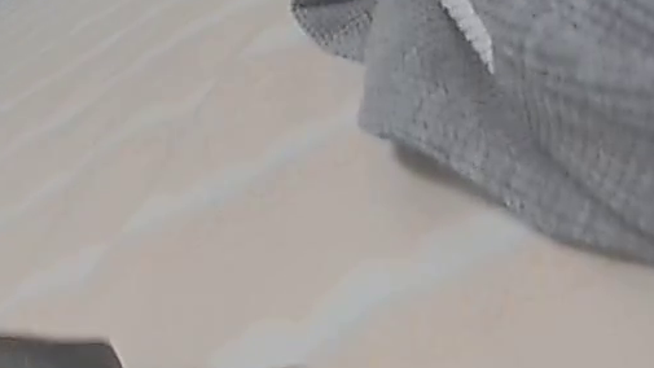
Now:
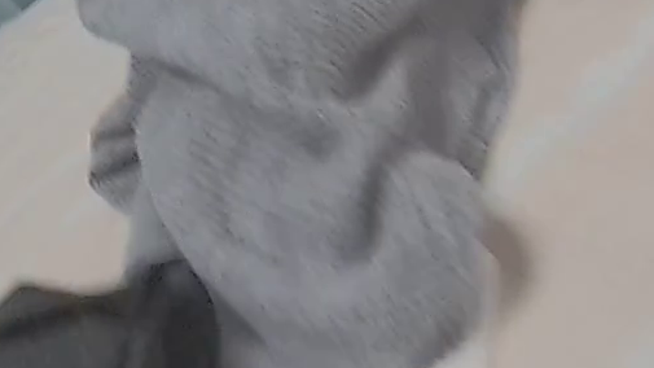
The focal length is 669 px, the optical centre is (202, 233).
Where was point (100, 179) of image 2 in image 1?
[304, 7]
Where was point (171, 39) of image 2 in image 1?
out of view
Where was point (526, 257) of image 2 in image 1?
out of view
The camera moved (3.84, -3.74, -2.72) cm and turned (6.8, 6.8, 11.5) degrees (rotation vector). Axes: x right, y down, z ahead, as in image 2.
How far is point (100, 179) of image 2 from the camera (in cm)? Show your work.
Match in image 1: (304, 7)
Lens distortion: too large to triangulate
Depth by eye: about 29.5 cm
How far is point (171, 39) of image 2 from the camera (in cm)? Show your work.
Match in image 1: out of view, so can't triangulate
Depth by eye: about 15.5 cm
